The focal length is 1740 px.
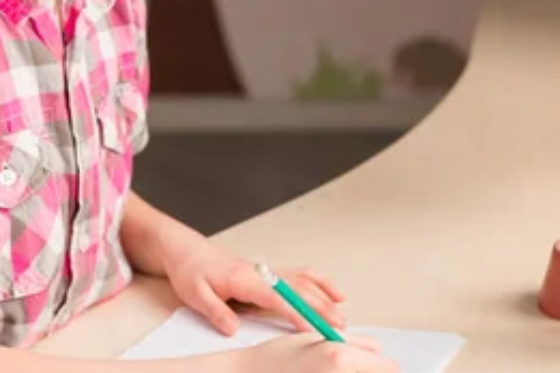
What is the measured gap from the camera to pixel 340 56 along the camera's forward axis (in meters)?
3.56

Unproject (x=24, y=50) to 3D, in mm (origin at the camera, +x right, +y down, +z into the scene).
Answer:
(-184, -98, 1249)

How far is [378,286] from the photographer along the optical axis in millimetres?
1347

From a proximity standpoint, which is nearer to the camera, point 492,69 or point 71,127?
point 71,127

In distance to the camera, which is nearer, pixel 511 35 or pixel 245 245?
pixel 245 245

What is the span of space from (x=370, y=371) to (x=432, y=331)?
5.5 inches

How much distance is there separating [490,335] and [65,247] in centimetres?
32

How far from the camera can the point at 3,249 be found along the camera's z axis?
127cm

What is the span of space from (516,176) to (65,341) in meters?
0.47

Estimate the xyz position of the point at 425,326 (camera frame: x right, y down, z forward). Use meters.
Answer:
(0.11, 0.10, 1.28)

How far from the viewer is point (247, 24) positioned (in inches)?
140

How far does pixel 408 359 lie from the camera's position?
1215 millimetres

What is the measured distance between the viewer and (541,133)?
1.66 meters

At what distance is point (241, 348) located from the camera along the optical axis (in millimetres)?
1197

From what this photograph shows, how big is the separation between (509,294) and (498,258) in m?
0.07

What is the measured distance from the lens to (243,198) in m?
3.34

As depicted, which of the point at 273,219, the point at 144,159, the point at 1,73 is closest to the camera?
the point at 1,73

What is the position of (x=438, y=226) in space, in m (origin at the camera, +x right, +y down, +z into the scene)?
(0.13, 0.03, 1.45)

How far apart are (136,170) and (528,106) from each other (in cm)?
185

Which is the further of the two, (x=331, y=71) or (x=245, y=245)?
(x=331, y=71)

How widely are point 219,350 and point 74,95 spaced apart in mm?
221

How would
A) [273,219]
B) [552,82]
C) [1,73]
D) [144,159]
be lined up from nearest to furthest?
1. [1,73]
2. [273,219]
3. [552,82]
4. [144,159]

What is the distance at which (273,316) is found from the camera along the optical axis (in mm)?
1316
